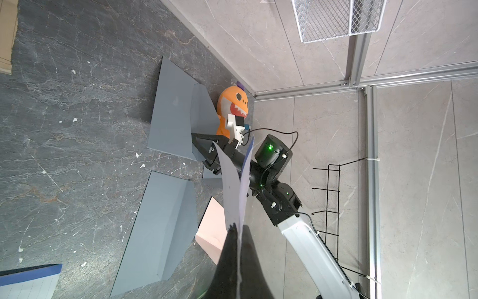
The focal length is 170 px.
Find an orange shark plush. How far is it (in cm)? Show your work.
Position in the image: (233, 103)
Opposite edges: (216, 111), (248, 111)
Apparent span = 248 - 216 = 32 px
True span ~ 10.2 cm
Depth = focal length * true span / apparent span = 170 * 10.2 / 32 = 54.2 cm
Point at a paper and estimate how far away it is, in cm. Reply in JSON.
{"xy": [211, 234], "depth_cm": 55.3}
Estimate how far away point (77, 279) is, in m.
0.263
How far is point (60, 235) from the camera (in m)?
0.246
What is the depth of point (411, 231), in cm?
53.8
